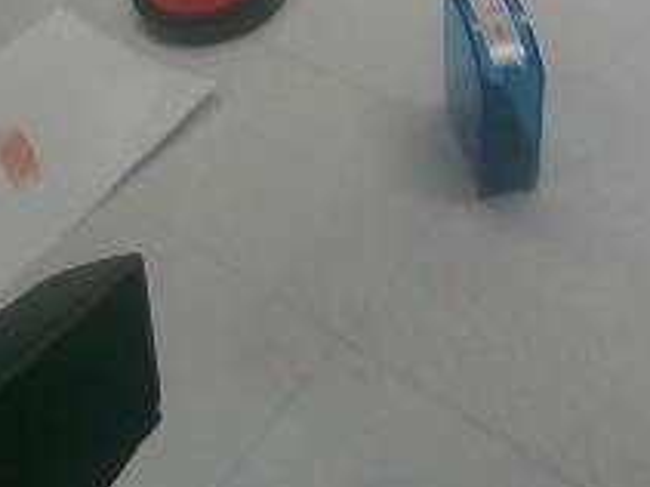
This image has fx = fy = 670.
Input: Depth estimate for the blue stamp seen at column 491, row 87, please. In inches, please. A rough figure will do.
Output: Maybe 7 inches.
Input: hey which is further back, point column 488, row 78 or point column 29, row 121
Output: My answer is point column 29, row 121.
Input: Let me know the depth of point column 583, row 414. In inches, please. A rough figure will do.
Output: Roughly 7 inches from the viewpoint.
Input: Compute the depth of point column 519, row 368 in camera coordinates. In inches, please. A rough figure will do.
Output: About 8 inches from the camera.
